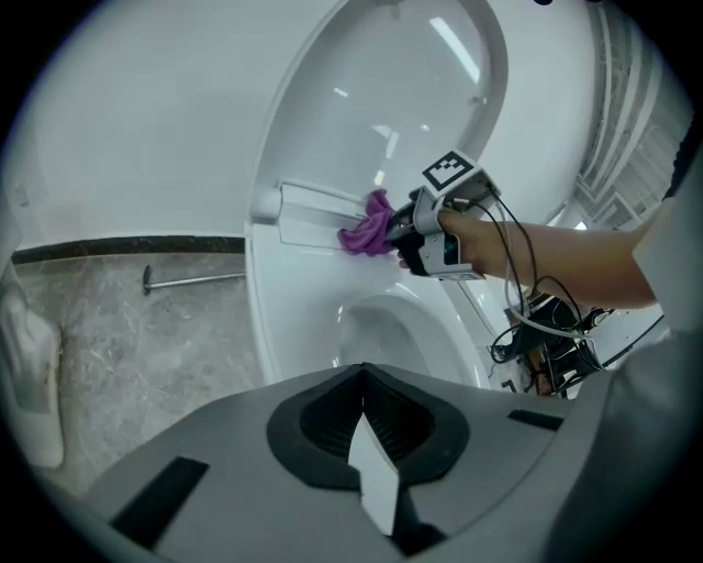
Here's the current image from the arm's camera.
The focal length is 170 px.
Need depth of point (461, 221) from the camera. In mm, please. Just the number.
170
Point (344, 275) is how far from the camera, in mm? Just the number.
238
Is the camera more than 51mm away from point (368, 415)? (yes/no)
Yes.
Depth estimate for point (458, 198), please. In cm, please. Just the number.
17.3
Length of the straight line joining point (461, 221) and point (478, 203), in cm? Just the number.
4.5
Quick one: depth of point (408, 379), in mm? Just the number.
82
